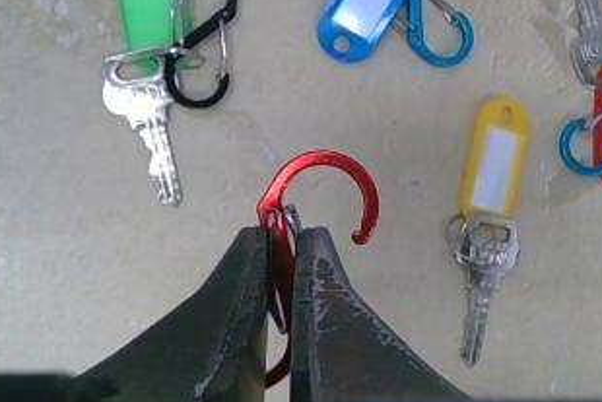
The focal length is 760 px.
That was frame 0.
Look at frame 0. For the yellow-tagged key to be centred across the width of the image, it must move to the left.
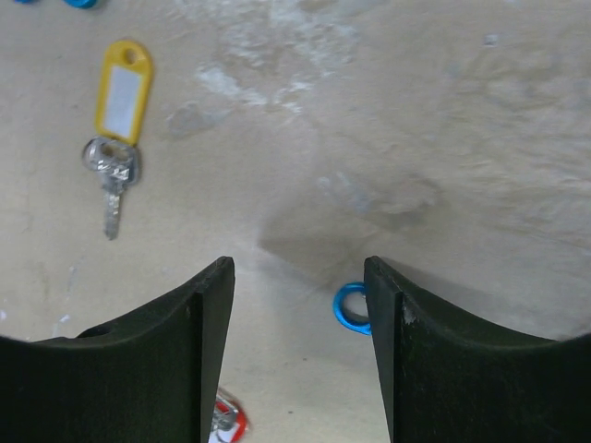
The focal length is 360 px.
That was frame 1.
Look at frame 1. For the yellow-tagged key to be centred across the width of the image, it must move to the right.
